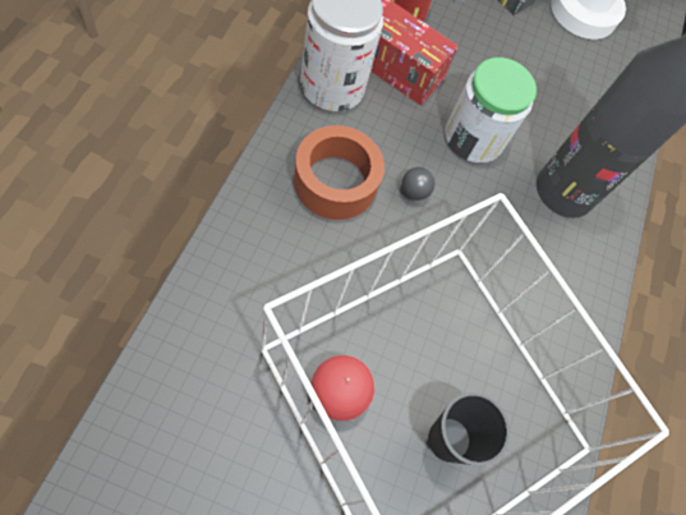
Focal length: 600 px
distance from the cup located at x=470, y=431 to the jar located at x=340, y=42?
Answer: about 46.4 cm
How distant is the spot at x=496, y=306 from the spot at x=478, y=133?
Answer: about 21.9 cm
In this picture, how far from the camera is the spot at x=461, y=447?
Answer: about 66.1 cm
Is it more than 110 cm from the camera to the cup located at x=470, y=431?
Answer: no
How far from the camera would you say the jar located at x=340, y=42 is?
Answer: about 69.7 cm
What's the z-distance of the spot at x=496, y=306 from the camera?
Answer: about 73.3 cm
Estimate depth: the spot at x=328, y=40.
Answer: about 69.9 cm
